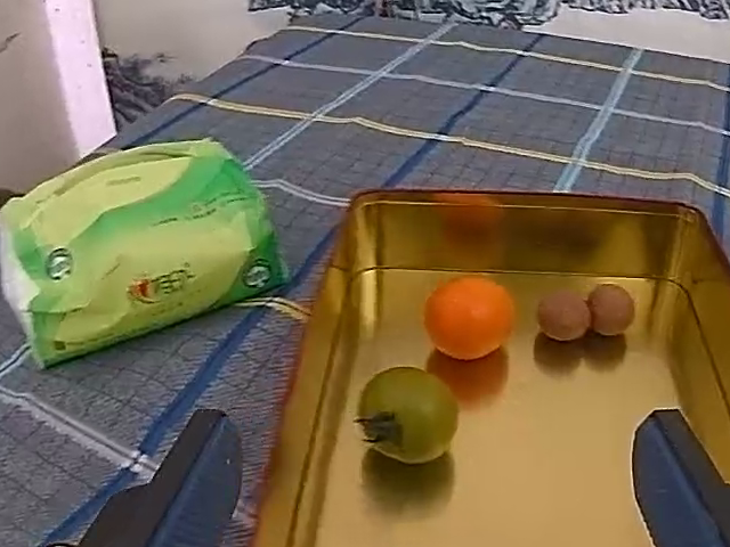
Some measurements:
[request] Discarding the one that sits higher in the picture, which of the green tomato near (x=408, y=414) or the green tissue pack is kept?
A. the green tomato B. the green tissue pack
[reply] A. the green tomato
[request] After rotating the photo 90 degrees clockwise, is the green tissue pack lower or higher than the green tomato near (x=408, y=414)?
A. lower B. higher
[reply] B. higher
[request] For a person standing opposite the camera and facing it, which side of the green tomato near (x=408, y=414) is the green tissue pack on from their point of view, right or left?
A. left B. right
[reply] B. right
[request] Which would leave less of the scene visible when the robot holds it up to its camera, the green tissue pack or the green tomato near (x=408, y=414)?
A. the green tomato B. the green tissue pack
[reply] B. the green tissue pack
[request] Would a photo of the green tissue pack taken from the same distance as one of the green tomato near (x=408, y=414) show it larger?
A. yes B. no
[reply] A. yes
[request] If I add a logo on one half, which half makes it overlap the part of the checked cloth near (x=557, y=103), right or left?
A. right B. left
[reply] A. right
